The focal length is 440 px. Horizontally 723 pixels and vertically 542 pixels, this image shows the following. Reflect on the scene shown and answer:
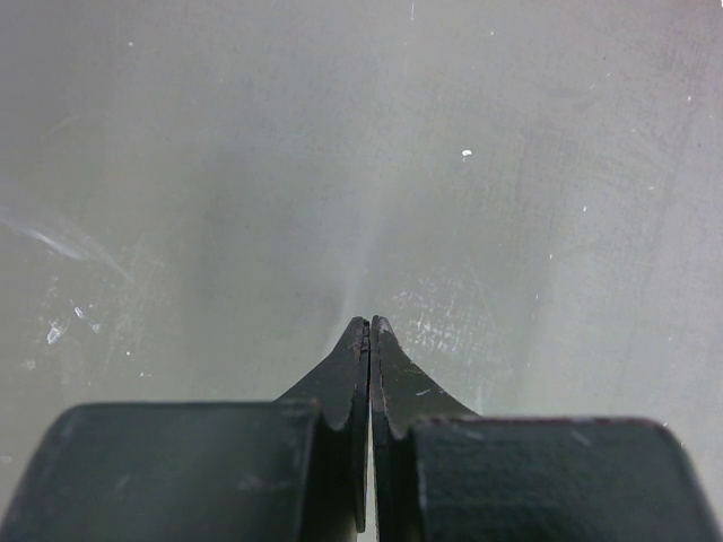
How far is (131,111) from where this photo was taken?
150mm

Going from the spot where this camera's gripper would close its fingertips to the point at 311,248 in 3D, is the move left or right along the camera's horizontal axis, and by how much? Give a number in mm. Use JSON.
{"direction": "left", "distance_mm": 22}

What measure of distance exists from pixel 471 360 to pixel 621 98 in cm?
13.9

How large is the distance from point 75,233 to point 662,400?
0.266 m

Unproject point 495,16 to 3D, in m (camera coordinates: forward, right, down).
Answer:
(0.183, 0.054, -0.107)

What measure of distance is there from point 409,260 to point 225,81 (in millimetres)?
96

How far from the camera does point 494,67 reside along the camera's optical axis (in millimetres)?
184

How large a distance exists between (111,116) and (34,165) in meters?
0.029

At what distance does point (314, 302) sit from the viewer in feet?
0.557

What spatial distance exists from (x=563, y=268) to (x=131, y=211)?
0.581 feet

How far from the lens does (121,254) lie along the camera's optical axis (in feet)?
0.498

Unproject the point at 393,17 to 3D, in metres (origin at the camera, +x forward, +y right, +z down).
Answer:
(0.172, 0.010, -0.100)

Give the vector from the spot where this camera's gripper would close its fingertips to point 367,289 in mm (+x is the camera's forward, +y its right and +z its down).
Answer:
(26, -1, -12)

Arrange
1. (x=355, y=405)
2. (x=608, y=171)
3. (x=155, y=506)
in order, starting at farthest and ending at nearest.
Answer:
(x=608, y=171), (x=355, y=405), (x=155, y=506)

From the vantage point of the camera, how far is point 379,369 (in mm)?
97

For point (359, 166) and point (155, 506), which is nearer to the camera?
point (155, 506)

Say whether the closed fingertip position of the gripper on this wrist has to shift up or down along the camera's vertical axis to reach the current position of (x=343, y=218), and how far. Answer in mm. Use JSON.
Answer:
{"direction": "up", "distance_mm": 40}

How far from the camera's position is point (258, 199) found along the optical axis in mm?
163

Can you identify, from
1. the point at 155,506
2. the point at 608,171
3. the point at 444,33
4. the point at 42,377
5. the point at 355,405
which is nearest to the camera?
the point at 155,506

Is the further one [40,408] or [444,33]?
[444,33]

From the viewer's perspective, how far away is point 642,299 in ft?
0.690

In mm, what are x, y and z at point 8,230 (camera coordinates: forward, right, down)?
(143, -117, -13)

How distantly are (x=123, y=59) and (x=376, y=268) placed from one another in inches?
4.54

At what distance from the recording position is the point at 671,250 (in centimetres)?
21.4

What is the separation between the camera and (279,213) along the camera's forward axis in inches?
6.49

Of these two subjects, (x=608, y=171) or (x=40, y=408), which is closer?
(x=40, y=408)

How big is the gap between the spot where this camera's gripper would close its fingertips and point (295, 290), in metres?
0.036
